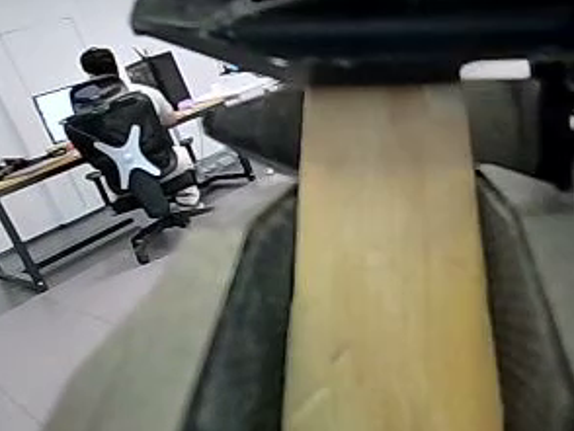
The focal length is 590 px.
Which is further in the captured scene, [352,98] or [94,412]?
[352,98]

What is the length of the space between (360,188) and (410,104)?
0.02m

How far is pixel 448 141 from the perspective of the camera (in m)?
0.09

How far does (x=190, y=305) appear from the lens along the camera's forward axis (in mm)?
71

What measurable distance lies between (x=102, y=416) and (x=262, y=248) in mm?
30

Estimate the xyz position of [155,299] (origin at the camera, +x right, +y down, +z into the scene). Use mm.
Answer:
(-15, 10, 73)

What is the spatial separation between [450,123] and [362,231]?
24mm

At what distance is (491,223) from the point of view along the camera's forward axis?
0.08m

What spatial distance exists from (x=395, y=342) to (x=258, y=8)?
56mm

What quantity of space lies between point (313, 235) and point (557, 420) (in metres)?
0.04

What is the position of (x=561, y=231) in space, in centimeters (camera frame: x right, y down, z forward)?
(3.4, 0.2, 7.0)

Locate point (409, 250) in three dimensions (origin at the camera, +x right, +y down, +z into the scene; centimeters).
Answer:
(1.8, 0.5, 8.4)

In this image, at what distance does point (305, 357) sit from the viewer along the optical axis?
0.265 ft

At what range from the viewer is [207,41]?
9.9 centimetres

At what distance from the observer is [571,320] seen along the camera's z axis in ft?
0.20

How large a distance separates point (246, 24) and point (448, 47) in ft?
0.11

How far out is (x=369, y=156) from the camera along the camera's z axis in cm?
9.2

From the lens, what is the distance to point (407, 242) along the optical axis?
84 millimetres

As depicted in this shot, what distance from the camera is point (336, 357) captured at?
80 mm
